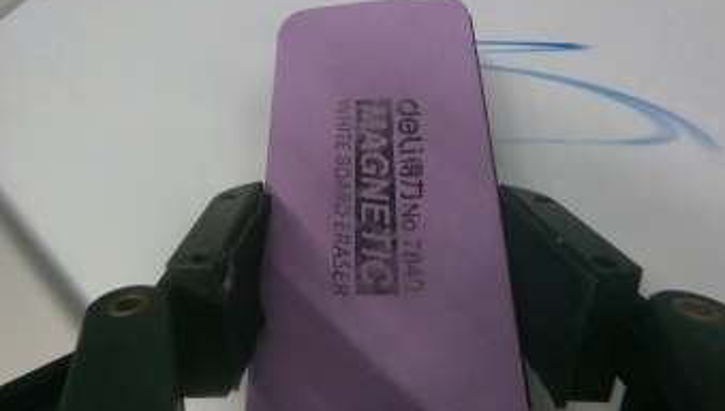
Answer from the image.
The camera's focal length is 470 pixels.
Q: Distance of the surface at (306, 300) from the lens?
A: 8.2 cm or so.
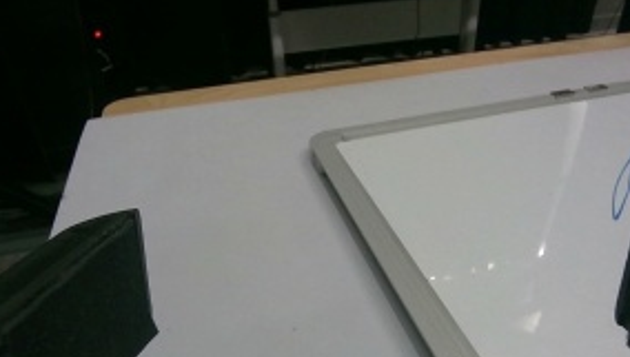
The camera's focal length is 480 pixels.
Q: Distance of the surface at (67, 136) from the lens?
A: 130.9 cm or so.
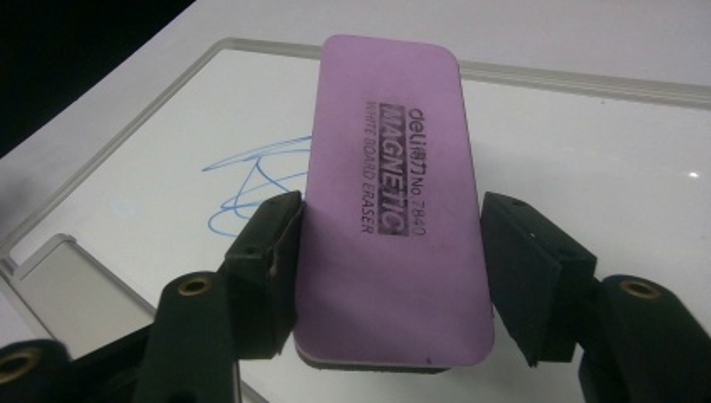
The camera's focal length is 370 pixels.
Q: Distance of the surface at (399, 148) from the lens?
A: 10.3 cm or so.
